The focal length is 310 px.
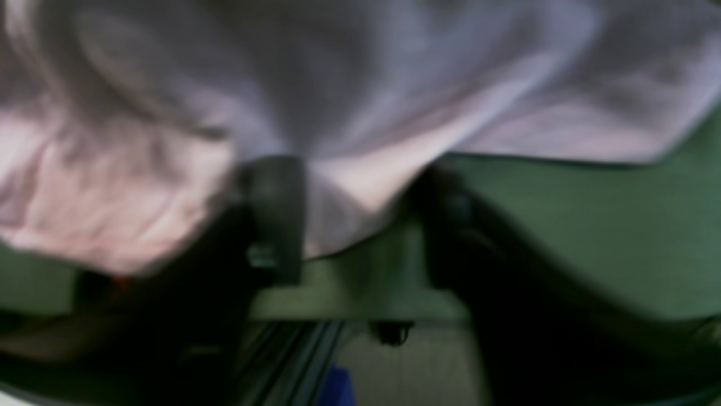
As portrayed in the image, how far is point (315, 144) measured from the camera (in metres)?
0.097

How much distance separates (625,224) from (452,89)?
71mm

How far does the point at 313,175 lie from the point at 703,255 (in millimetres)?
127

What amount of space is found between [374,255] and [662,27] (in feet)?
0.351

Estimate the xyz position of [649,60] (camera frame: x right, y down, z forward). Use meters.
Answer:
(0.085, -0.042, 0.089)

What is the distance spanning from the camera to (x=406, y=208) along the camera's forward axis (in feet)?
0.319

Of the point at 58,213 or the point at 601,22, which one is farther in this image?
the point at 58,213

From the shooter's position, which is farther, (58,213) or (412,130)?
(58,213)

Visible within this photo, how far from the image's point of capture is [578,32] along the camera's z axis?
8.6 cm

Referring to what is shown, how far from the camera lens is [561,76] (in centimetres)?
8.5

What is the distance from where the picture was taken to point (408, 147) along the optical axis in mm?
91

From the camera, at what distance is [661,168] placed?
0.094 meters

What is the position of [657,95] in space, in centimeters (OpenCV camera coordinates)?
(8.7, -3.2, 9.0)

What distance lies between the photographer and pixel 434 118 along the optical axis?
0.293 feet

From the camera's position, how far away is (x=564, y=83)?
86 mm

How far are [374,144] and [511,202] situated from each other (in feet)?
0.147

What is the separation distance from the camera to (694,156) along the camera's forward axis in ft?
0.301

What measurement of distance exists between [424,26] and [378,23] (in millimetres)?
13

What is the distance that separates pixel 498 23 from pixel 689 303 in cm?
10.9

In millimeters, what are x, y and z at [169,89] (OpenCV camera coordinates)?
(-60, -36, 96)
